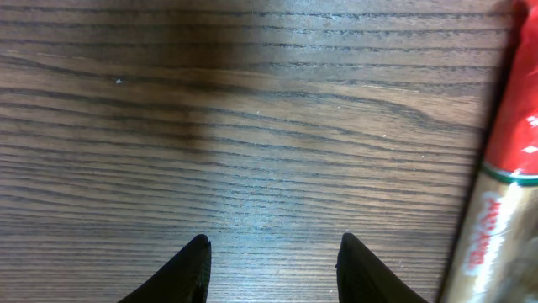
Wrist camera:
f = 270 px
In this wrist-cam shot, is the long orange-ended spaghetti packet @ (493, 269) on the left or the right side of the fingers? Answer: Right.
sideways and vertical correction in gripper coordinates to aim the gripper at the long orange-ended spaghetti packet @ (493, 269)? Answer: Right 0.125 meters / down 0.052 meters.
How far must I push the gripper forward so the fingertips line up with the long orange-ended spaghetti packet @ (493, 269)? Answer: ~0.035 meters.
